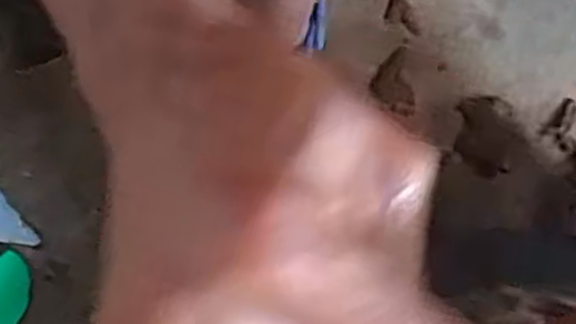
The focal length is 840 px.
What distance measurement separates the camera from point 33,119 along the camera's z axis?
0.577 meters

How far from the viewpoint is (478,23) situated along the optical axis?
625mm

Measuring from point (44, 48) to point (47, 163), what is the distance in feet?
0.279

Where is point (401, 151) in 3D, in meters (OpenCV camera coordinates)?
(0.028, -0.003, 0.217)

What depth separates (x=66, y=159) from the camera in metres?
0.575

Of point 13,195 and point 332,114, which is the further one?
point 13,195

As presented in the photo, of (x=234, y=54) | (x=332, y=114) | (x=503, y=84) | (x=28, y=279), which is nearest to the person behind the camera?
(x=332, y=114)

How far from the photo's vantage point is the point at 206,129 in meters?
0.210

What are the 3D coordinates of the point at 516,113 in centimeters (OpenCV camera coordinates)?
(15.9, -3.4, 60.8)

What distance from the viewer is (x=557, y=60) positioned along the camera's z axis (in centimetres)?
62.3

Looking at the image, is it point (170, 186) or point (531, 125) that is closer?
point (170, 186)

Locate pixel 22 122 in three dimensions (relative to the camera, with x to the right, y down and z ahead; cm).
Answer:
(-18.6, -2.7, 57.6)

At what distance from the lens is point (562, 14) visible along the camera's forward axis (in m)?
0.630

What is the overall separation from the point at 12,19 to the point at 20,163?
10.8cm

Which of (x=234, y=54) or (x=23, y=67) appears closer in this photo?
(x=234, y=54)

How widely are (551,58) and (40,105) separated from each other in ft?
1.200

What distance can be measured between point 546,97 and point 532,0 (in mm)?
73

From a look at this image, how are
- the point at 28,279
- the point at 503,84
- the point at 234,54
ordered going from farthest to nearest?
the point at 503,84
the point at 28,279
the point at 234,54

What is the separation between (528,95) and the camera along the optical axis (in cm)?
61.4

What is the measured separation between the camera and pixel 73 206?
1.872ft

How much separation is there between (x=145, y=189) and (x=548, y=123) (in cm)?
44.5

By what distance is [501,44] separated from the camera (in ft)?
2.043

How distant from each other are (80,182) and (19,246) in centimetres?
6.0
